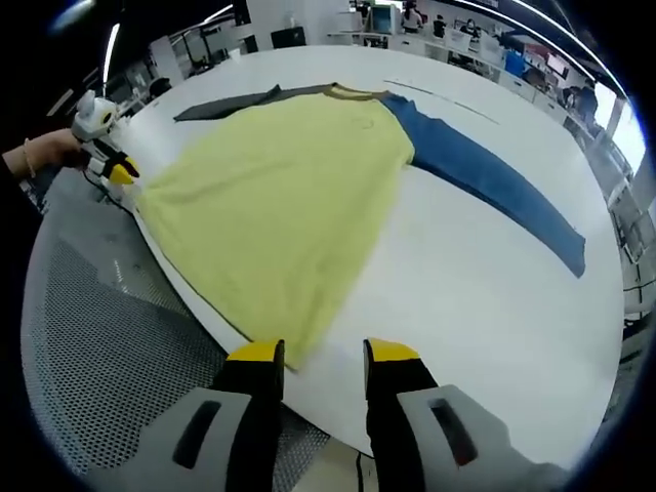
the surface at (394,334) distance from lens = 0.141 meters.
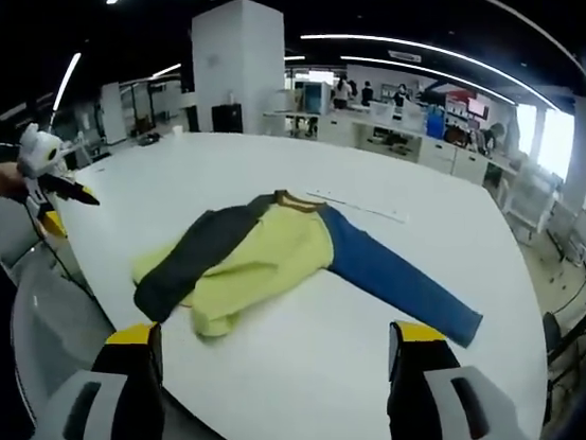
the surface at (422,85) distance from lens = 4.542 meters.
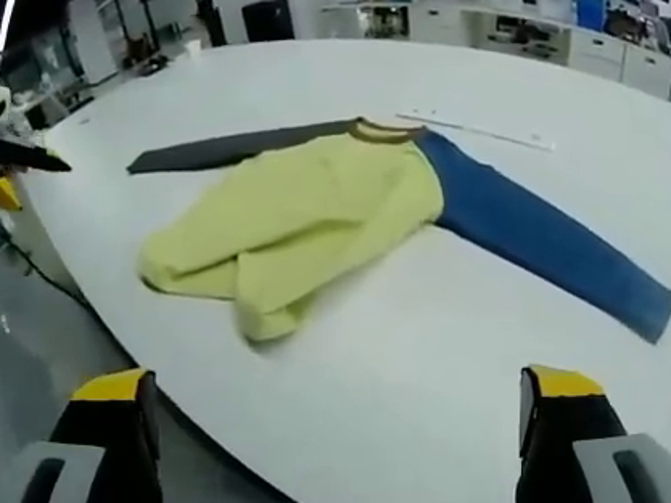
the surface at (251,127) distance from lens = 0.633 meters.
